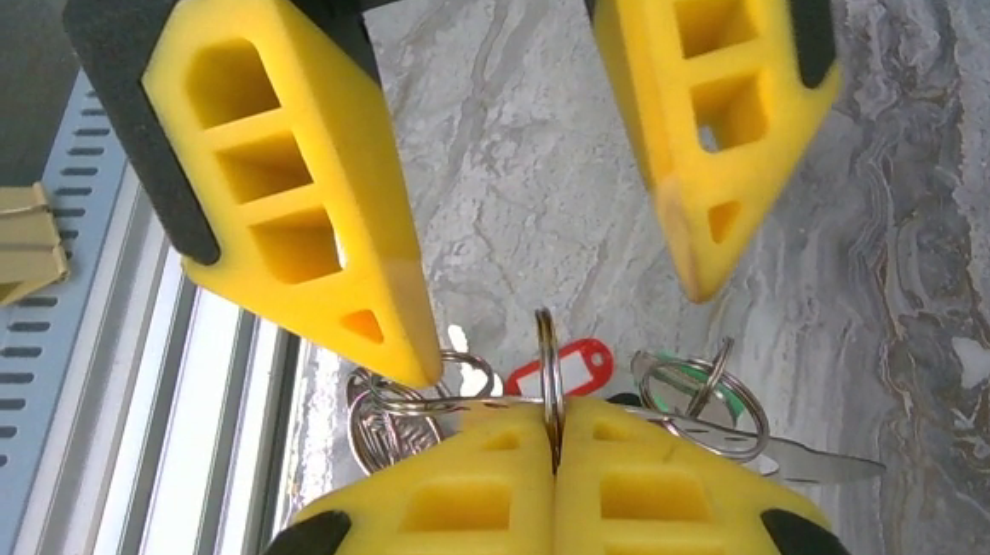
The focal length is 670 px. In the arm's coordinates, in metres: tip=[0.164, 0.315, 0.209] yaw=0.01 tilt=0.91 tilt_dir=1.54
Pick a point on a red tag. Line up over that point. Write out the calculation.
Red tag: at (585, 356)
Going straight down, the gripper lands at: (535, 492)
Error right in the image ≈ 0.022 m
Error up in the image ≈ 0.052 m
Image right, in the arm's axes = (cos(yaw), sin(yaw)) = (cos(0.01), sin(0.01)) = (1.000, 0.010)
Image up, in the arm's axes = (-sin(yaw), cos(yaw)) = (-0.010, 1.000)
Move = error right × image right + error up × image up = 0.022 × (1.000, 0.010) + 0.052 × (-0.010, 1.000) = (0.021, 0.052) m
New position = tip + move = (0.164, 0.315) + (0.021, 0.052) = (0.185, 0.367) m
Distance to move = √(0.021² + 0.052²) = 0.056 m
Lined up before moving (within 0.02 m)? 0.056 ≥ 0.02, so no
